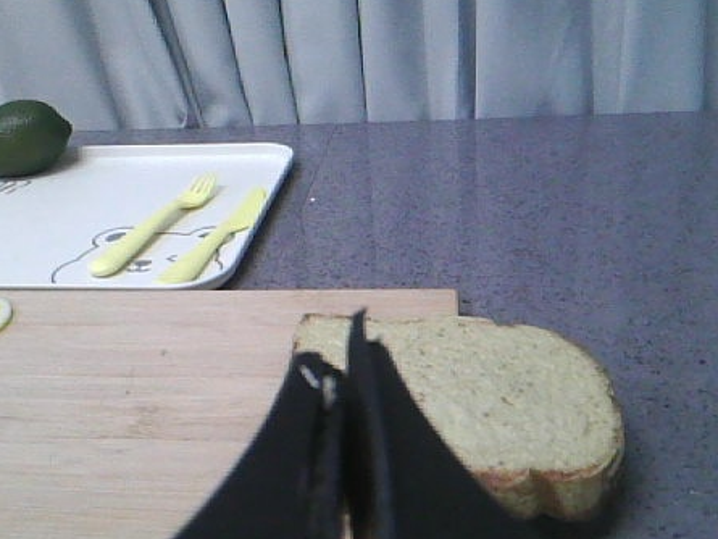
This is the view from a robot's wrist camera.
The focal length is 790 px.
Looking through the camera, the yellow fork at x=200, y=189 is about 25.2 in away.
